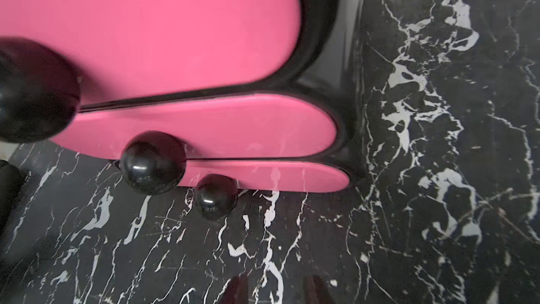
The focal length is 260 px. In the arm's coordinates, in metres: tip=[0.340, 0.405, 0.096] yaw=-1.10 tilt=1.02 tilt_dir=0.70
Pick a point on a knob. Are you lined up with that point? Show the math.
Knob: pixel (12, 89)
Spot straight below the gripper: (322, 293)
Error right in the image ≈ -0.052 m
Error up in the image ≈ 0.043 m
Image right, in the arm's axes = (cos(yaw), sin(yaw)) = (cos(-1.10), sin(-1.10)) = (0.454, -0.891)
Image up, in the arm's axes = (-sin(yaw), cos(yaw)) = (0.891, 0.454)
Move = error right * image right + error up * image up = -0.052 * (0.454, -0.891) + 0.043 * (0.891, 0.454) = (0.015, 0.066) m
New position = tip + move = (0.340, 0.405) + (0.015, 0.066) = (0.355, 0.471) m
Length of the move = sqrt(0.015^2 + 0.066^2) = 0.068 m
Lined up (within 0.02 m)? 0.068 >= 0.02, so no
